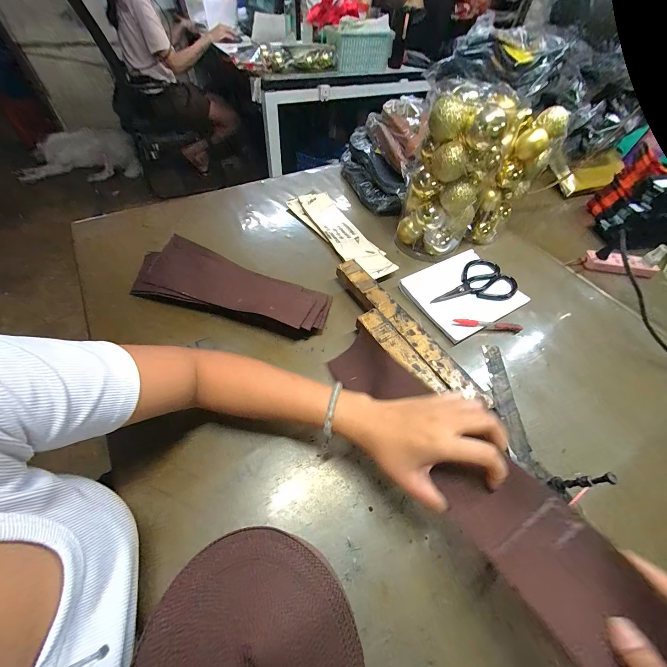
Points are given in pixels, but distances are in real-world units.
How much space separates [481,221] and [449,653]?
26.13 inches

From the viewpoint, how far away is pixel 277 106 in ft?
4.003

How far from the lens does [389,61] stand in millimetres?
1282

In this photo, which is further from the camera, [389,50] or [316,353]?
[389,50]

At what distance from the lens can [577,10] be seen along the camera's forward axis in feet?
2.218

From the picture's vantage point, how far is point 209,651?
20.6cm

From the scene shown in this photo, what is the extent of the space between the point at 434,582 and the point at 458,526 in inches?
2.42

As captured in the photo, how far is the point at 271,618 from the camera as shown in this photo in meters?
0.219

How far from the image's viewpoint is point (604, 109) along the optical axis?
2.736ft

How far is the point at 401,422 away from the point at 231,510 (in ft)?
0.715

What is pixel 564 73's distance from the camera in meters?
0.612

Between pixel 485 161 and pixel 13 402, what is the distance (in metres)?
0.601

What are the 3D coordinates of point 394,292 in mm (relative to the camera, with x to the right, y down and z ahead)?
(116, -78, 544)

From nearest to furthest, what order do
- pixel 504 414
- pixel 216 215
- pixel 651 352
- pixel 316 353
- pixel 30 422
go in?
pixel 30 422
pixel 504 414
pixel 316 353
pixel 651 352
pixel 216 215

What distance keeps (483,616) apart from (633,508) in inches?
9.39

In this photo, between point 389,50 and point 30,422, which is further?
point 389,50

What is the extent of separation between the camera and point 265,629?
215 mm

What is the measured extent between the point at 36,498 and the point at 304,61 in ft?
4.969

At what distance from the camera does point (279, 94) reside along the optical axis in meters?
1.182

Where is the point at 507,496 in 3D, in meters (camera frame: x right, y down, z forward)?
(0.150, 0.140, 0.246)

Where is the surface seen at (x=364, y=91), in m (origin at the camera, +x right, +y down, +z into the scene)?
(0.147, -1.134, 1.339)

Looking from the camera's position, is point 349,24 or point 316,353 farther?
point 349,24

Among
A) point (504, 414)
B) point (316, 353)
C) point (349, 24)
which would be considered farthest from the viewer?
point (349, 24)
